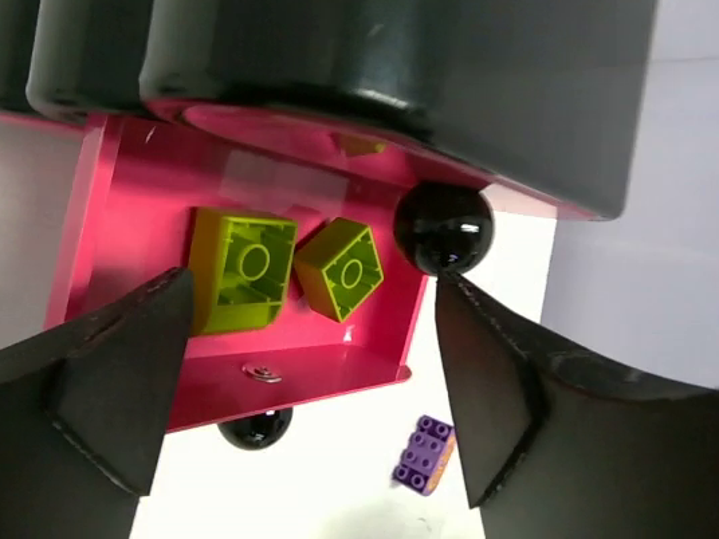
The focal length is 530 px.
How long does the purple lego measure from end to end?
a) 6.2 cm
b) 1.8 cm
c) 3.4 cm
a
What width must the gripper clear to close on the purple lego?
a) 6.0 cm
b) 3.7 cm
b
Distance of the purple lego from the lens?
a) 45.6 cm
b) 23.4 cm
a
